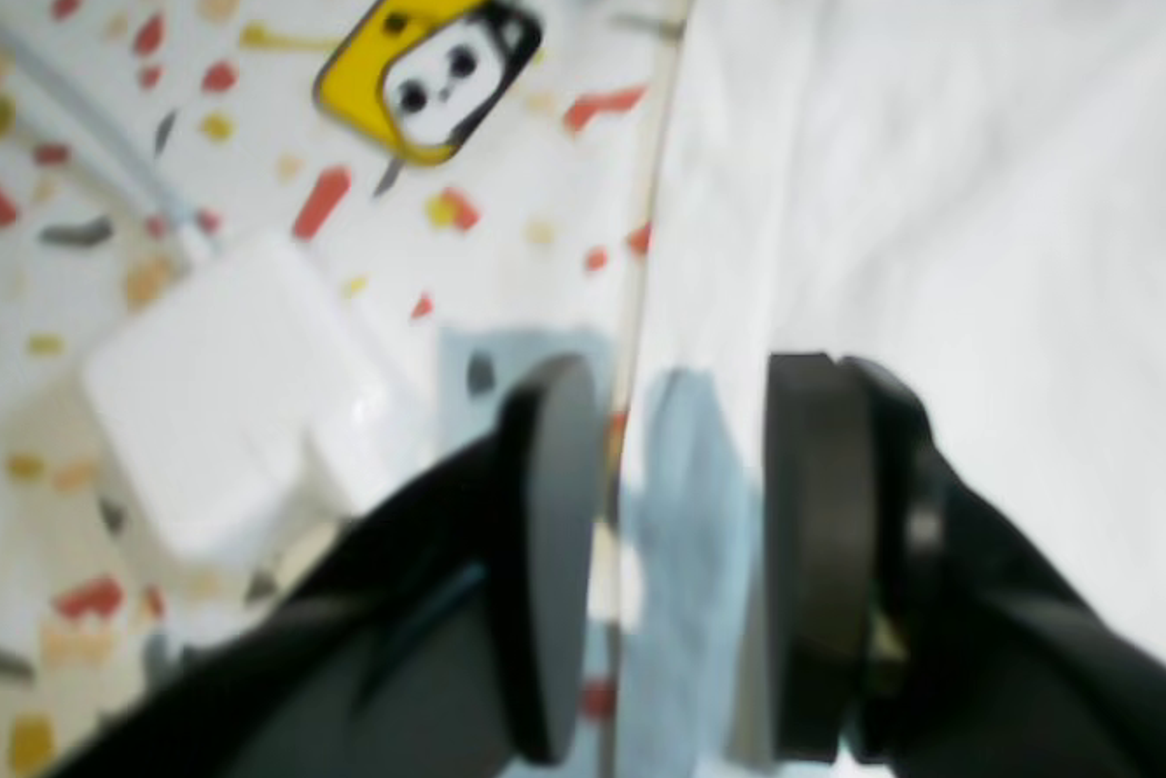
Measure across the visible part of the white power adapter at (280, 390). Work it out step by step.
Real span ≈ 5.6 cm
Opposite edges: (137, 497), (369, 325)
Span in pixels = √((369 - 137)² + (497 - 325)²) = 289 px
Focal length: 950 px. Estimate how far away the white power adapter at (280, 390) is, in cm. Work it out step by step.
Distance from the camera = focal length × real span / span in pixels = 950 × 5.6 / 289 = 18.4 cm
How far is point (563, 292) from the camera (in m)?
0.218
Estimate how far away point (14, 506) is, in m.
0.221
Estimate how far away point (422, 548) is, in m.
0.085
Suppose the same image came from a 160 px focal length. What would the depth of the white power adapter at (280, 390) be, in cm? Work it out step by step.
Distance from the camera = focal length × real span / span in pixels = 160 × 5.6 / 289 = 3.1 cm
